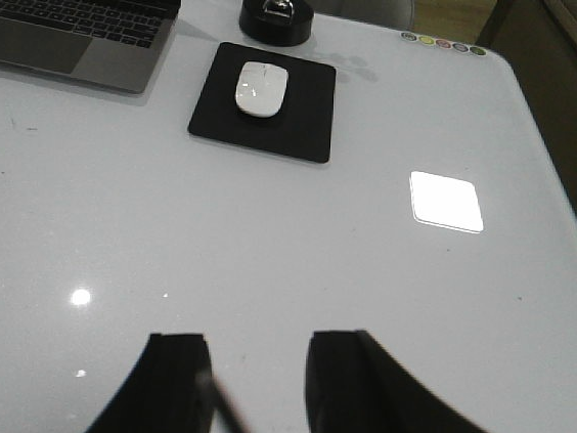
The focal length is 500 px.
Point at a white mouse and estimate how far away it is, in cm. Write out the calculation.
Pixel: (263, 81)
Edge pixels: (238, 84), (283, 95)
Size in the image = √((283 − 238)² + (95 − 84)²) = 46 px
Actual size ≈ 5.7 cm
Depth = focal length × actual size / size in the image = 500 × 5.7 / 46 = 62.0 cm
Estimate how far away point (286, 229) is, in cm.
49.6
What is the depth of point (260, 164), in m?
0.552
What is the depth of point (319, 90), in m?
0.660
